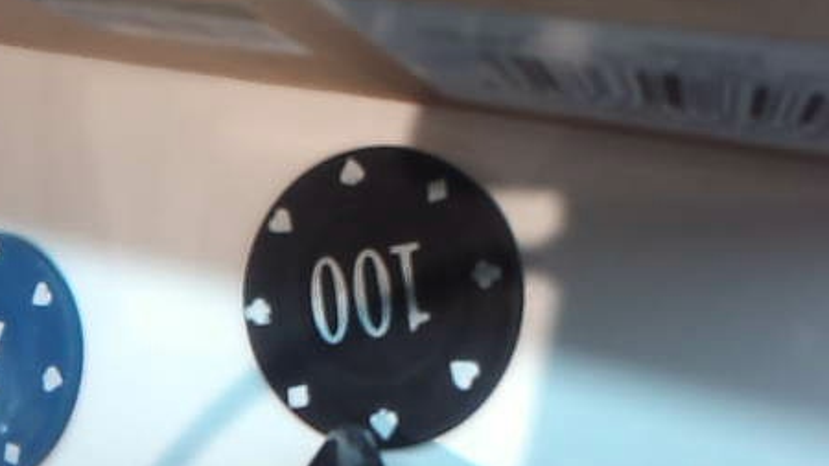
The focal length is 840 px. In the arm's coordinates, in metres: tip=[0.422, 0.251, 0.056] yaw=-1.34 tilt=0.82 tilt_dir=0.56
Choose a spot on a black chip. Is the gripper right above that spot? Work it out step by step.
Black chip: pixel (385, 271)
Where the gripper would land: (388, 428)
Gap right in the picture ~ -0.001 m
Gap up in the picture ~ 0.020 m
Picture right, in the arm's axes = (cos(yaw), sin(yaw)) = (cos(-1.34), sin(-1.34)) = (0.229, -0.973)
Picture up, in the arm's axes = (-sin(yaw), cos(yaw)) = (0.973, 0.229)
Move = gap right * picture right + gap up * picture up = -0.001 * (0.229, -0.973) + 0.020 * (0.973, 0.229) = (0.019, 0.006) m
New position = tip + move = (0.422, 0.251) + (0.019, 0.006) = (0.441, 0.257) m
Distance to move = sqrt(0.019**2 + 0.006**2) = 0.01992 m
Lined up (within 0.02 m)? 0.01992 < 0.02, so yes
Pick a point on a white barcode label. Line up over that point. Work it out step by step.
White barcode label: pixel (750, 91)
Where the gripper would land: (388, 428)
Gap right in the picture ~ 0.044 m
Gap up in the picture ~ 0.034 m
Picture right, in the arm's axes = (cos(yaw), sin(yaw)) = (cos(-1.34), sin(-1.34)) = (0.229, -0.973)
Picture up, in the arm's axes = (-sin(yaw), cos(yaw)) = (0.973, 0.229)
Move = gap right * picture right + gap up * picture up = 0.044 * (0.229, -0.973) + 0.034 * (0.973, 0.229) = (0.043, -0.035) m
New position = tip + move = (0.422, 0.251) + (0.043, -0.035) = (0.465, 0.216) m
Distance to move = sqrt(0.043**2 + (-0.035)**2) = 0.055 m
Lined up to begin with (within 0.02 m)? 0.055 >= 0.02, so no
